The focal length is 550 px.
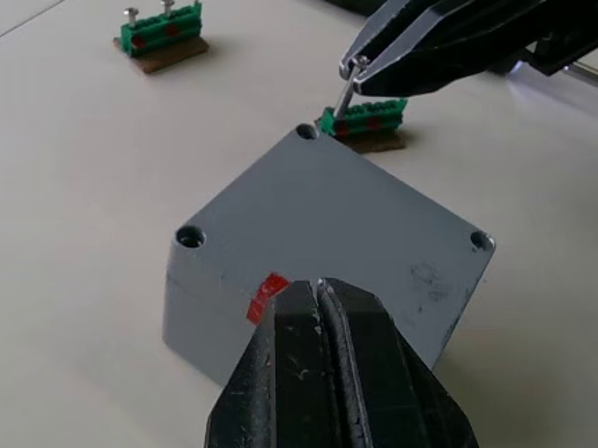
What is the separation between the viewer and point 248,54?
309mm

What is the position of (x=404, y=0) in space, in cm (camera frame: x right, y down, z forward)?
(3.3, -7.1, 18.0)

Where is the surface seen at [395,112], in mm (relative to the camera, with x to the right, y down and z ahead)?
(47, -55, 279)

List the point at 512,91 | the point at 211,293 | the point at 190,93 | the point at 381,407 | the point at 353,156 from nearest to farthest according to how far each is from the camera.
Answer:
1. the point at 381,407
2. the point at 211,293
3. the point at 353,156
4. the point at 190,93
5. the point at 512,91

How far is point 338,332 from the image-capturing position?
75 millimetres

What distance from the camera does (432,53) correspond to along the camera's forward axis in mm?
172

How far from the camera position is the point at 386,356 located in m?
0.069

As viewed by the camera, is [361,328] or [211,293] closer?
[361,328]

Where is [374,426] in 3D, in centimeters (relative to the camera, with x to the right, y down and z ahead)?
(0.8, 2.3, 6.0)

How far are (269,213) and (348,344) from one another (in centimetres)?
9.5

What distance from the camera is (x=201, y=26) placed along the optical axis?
29.8 cm

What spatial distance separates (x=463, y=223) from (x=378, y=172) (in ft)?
0.104

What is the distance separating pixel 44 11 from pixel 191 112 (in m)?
0.106

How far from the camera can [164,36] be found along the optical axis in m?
0.283

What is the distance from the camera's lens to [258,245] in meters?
0.153

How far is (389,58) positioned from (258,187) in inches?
2.25

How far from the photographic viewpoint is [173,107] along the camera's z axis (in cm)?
26.8

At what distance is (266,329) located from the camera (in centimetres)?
7.6

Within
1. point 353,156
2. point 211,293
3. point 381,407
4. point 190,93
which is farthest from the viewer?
point 190,93

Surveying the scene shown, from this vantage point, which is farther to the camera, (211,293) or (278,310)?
(211,293)

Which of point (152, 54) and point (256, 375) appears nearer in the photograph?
point (256, 375)
